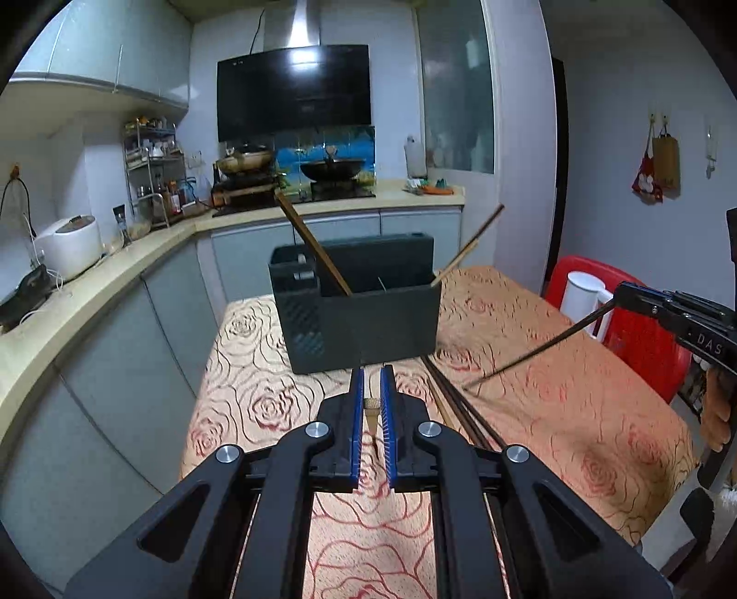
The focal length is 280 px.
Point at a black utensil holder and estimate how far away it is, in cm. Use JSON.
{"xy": [364, 318], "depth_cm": 35.6}
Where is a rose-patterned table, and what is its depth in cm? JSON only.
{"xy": [576, 415], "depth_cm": 27.2}
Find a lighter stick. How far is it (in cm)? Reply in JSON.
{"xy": [470, 244], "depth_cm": 31.8}
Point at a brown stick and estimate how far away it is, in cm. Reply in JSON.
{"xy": [313, 244], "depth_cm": 27.7}
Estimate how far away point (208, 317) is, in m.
1.162
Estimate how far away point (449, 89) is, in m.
1.054
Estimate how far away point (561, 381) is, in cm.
32.9
